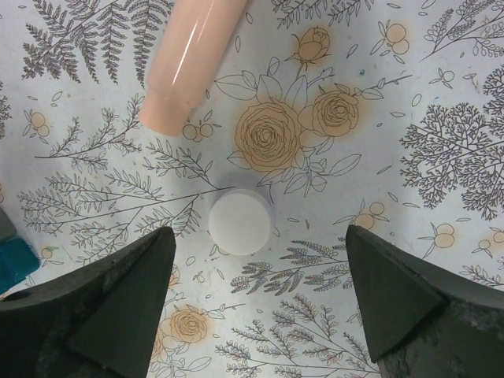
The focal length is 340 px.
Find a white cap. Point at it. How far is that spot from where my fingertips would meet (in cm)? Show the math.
Where the fingertips would meet: at (259, 234), depth ≈ 14.9 cm
White cap: at (240, 213), depth ≈ 20.3 cm
Forward = object depth - fingertip depth = 20.3 - 14.9 = 5.4 cm
Right of the fingertips ≈ -1.2 cm
Down from the fingertips ≈ -0.6 cm
Distance = √(forward² + right² + down²) = √(5.4² + (-1.2)² + (-0.6)²) = 5.6 cm
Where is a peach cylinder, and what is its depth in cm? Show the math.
Pixel: (203, 19)
Opposite edges: (159, 47), (214, 71)
Apparent size = √((214 - 159)² + (71 - 47)²) = 60 px
Real size ≈ 3.0 cm
Depth = focal length · real size / apparent size = 340 · 3.0 / 60 = 17.0 cm
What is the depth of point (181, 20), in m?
0.170
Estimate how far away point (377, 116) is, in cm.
19.2
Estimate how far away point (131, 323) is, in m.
0.102
